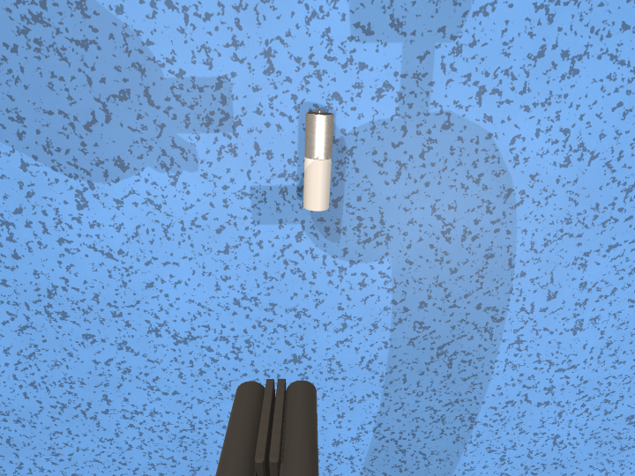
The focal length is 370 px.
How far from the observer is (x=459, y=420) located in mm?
288

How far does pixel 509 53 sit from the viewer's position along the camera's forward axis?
0.612ft

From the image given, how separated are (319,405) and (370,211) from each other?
0.508ft

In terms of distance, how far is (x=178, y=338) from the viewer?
9.66 inches

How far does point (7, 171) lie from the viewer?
198 mm

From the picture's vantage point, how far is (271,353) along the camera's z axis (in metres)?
0.254

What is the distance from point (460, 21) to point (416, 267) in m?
0.134

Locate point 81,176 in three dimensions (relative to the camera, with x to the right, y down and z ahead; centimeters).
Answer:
(-12.8, -3.3, 20.1)

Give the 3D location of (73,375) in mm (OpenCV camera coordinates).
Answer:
(-167, 94, 254)

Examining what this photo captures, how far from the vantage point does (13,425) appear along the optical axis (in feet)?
0.881

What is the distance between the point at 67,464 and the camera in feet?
0.942

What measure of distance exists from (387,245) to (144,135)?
149 mm

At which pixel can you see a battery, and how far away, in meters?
(317, 159), 0.189 meters

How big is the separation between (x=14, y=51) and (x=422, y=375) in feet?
0.993

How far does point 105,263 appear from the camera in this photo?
0.222 meters

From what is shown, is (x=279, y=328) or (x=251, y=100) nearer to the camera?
(x=251, y=100)

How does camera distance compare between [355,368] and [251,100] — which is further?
[355,368]
